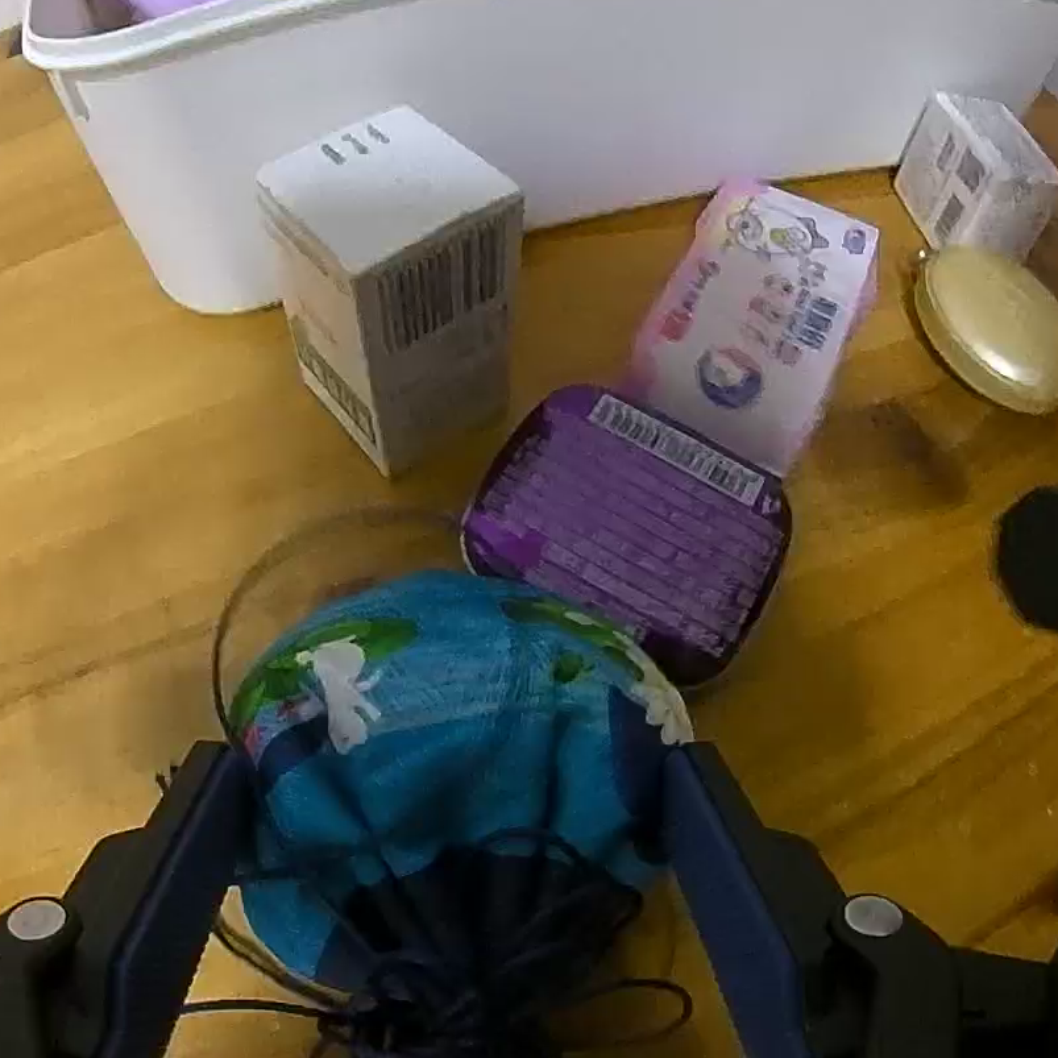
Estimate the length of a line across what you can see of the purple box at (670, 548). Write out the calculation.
Real size ~ 5.4 cm
Opposite edges: (500, 453), (765, 602)
Apparent size = sqrt((765 - 500)**2 + (602 - 453)**2) = 304 px
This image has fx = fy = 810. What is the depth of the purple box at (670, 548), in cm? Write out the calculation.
Depth = focal length * real size / apparent size = 810 * 5.4 / 304 = 14.4 cm
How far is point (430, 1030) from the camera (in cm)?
9.9
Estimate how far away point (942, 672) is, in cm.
14.4
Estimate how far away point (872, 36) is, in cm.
15.8
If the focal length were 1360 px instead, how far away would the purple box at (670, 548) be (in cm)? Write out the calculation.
Depth = focal length * real size / apparent size = 1360 * 5.4 / 304 = 24.2 cm
